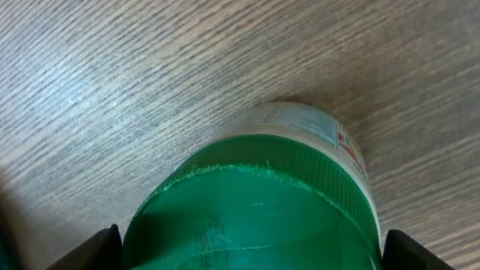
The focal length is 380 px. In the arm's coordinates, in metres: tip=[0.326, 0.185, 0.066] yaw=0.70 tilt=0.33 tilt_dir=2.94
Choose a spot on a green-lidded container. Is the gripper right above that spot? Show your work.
Green-lidded container: pixel (251, 238)
Where the gripper would land: (250, 249)
Error right in the image ~ 0.002 m
Error up in the image ~ 0.007 m
Image right, in the arm's axes = (cos(yaw), sin(yaw)) = (cos(0.70), sin(0.70)) = (0.765, 0.644)
Image up, in the arm's axes = (-sin(yaw), cos(yaw)) = (-0.644, 0.765)
Move = error right * image right + error up * image up = 0.002 * (0.765, 0.644) + 0.007 * (-0.644, 0.765) = (-0.003, 0.007) m
New position = tip + move = (0.326, 0.185) + (-0.003, 0.007) = (0.323, 0.192) m
Length of the move = sqrt((-0.003)**2 + 0.007**2) = 0.008 m
Lined up (within 0.02 m)? 0.008 < 0.02, so yes
